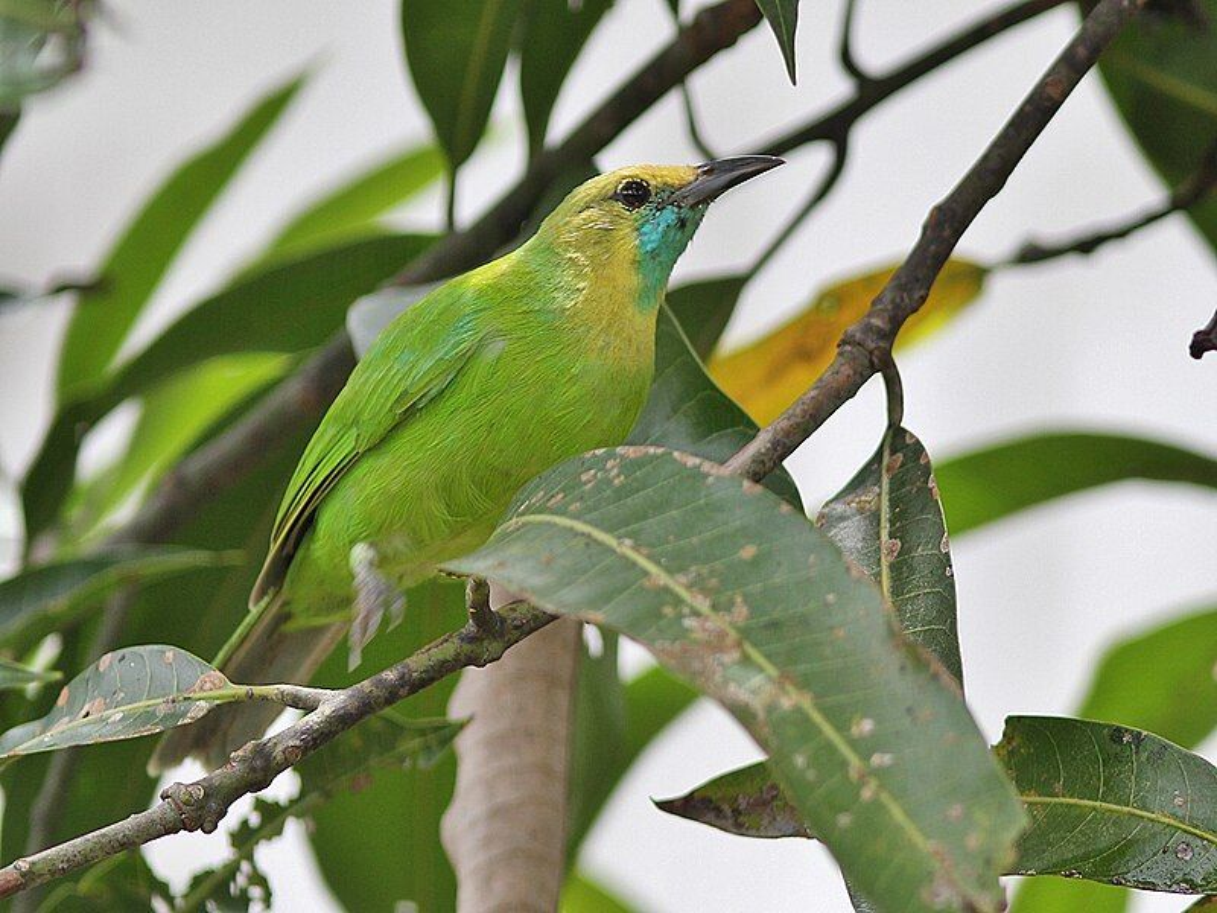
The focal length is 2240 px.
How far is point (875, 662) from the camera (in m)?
0.283
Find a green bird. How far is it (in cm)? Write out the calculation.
Position in the image: (464, 425)
Edge pixels: (154, 763), (743, 155)
Size in the image = √((743 − 154)² + (763 − 155)²) = 847 px
True size ≈ 16.2 cm
Depth = focal length × true size ÷ size in the image = 2240 × 16.2 ÷ 847 = 42.8 cm
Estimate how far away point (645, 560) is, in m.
0.297
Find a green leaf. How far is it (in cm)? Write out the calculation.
Position in the image: (222, 332)
Edge pixels: (22, 487), (429, 238)
Size in the image = √((429 − 22)² + (487 − 238)²) = 477 px
True size ≈ 10.6 cm
Depth = focal length × true size ÷ size in the image = 2240 × 10.6 ÷ 477 = 49.8 cm
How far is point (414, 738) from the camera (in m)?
0.380
